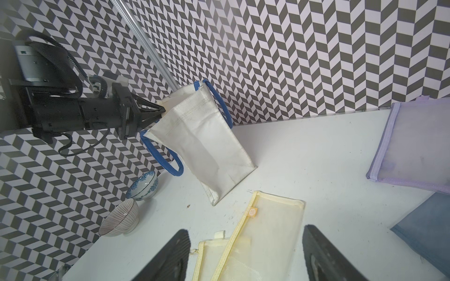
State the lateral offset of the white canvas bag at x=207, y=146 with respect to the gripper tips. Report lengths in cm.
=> Just about 7.1 cm left.
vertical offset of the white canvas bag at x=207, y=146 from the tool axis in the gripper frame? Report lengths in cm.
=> Move 7.4 cm down.
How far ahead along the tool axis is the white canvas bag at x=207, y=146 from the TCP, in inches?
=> About 10.4 in, forward only.
